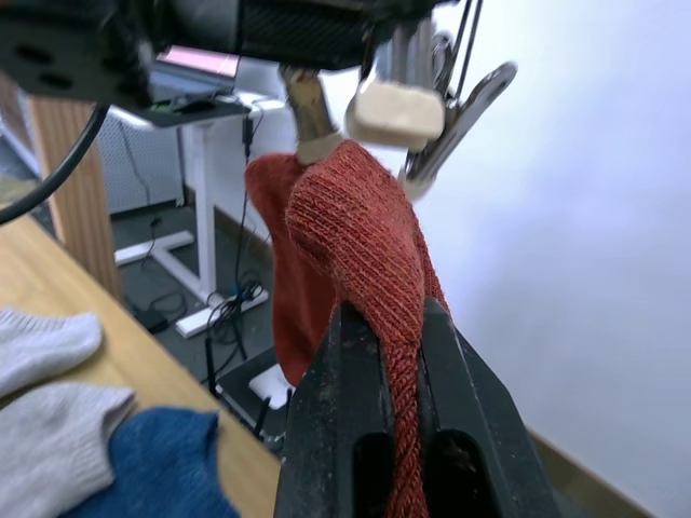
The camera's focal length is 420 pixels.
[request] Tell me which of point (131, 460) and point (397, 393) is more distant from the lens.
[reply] point (131, 460)
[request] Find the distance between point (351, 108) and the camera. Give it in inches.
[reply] 5 inches
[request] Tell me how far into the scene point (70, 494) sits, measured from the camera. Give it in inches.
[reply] 9 inches
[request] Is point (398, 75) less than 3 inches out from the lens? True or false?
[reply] false
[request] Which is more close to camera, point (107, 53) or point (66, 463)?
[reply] point (107, 53)
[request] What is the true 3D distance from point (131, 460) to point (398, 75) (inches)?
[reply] 10 inches
